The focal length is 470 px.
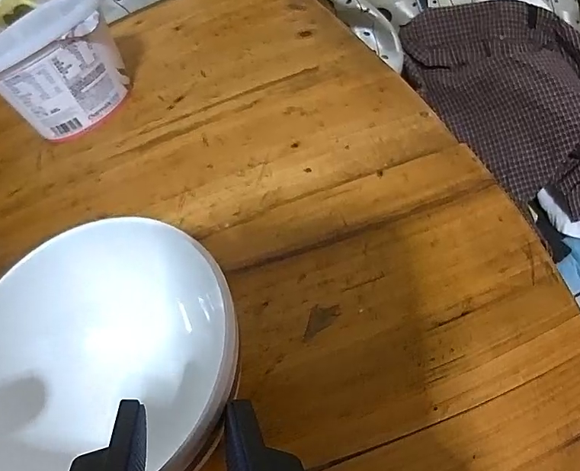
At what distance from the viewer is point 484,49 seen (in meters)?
0.529

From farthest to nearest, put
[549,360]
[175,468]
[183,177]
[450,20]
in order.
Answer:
[450,20] → [183,177] → [549,360] → [175,468]

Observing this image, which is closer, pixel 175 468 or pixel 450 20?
pixel 175 468

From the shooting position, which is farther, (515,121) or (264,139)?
(515,121)

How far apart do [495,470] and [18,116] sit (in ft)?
1.536

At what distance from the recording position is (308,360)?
0.180 meters

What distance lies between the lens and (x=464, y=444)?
0.483 feet

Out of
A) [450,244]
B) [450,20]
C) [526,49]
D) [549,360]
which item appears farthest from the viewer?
[450,20]

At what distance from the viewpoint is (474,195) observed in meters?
0.213

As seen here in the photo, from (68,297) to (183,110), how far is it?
0.187 m

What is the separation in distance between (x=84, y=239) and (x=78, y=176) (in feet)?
0.514

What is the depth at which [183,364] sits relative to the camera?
0.147 m

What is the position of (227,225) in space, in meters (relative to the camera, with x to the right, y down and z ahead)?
(-0.031, -0.005, 0.235)

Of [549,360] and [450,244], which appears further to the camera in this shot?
[450,244]

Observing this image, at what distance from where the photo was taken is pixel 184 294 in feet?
0.499

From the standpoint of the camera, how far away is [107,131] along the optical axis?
323mm

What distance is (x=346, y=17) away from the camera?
0.510 m

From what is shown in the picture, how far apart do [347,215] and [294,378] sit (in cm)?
8.3

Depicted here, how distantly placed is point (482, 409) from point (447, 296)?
0.160ft

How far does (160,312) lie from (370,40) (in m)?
0.492

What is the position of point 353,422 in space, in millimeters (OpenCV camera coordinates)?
(25, 67, 161)

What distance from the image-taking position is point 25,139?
0.358 metres

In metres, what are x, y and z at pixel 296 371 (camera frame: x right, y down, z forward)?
(0.003, 0.053, 0.179)
